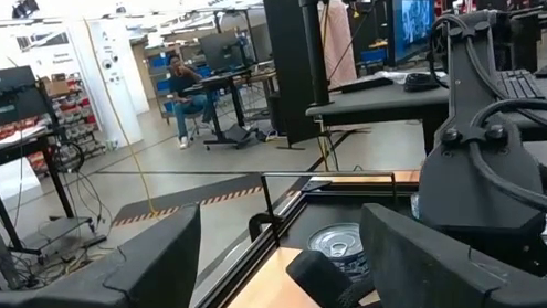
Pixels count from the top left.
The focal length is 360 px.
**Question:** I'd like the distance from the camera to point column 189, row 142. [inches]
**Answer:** 211.5

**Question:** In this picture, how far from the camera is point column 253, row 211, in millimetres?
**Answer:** 2850

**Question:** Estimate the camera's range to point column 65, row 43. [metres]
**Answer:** 5.087

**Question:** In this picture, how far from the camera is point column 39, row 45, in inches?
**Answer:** 191.6

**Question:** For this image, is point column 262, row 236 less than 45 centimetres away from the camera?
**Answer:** No.

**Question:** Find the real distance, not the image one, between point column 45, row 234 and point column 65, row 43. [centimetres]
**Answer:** 334.0

